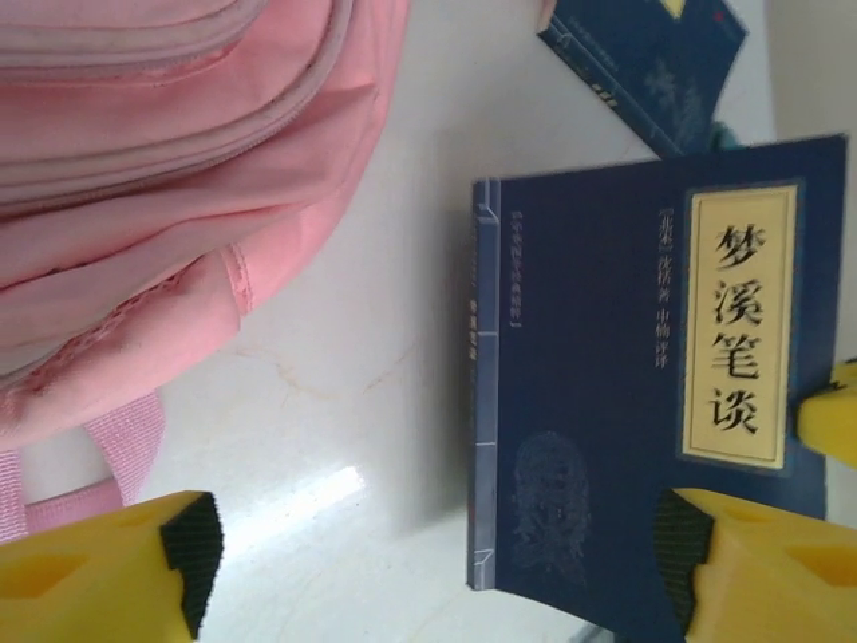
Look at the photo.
Which direction of camera yaw, right or left, would take the dark blue booklet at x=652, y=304 farther from the middle of the image? Left.
If I pad the canvas so the dark blue booklet ends up centred, which side needs no padding, left or right? Left.
If each half of the frame held a separate inventory, which half's inventory, right or left, would contain the large soft pink fabric backpack at x=189, y=139? Left.
